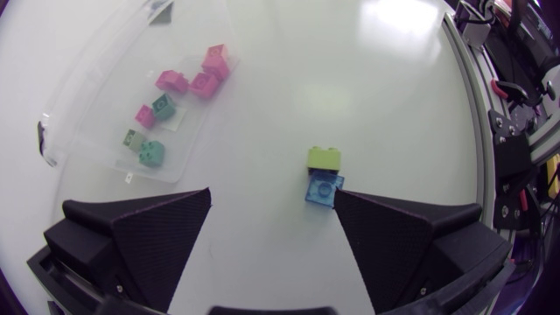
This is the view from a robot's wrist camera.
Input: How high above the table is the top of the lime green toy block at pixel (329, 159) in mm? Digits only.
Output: 32
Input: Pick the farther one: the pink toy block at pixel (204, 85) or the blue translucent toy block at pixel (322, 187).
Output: pink toy block
